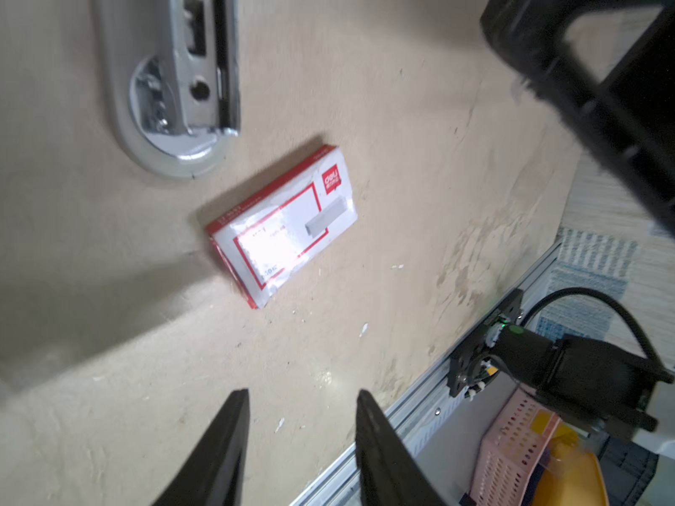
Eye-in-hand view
Need depth of the point at (611, 359) from the camera.
Answer:
33.1 centimetres
From where this photo was taken, how far away is the point at (383, 81)?
Answer:
15.2 centimetres
what is distance between the point at (74, 329) and the point at (611, 359)
Answer:
44.3 centimetres
Can you tell me which is farther away, the point at (504, 189) or the point at (404, 292)?
Answer:
The point at (504, 189)
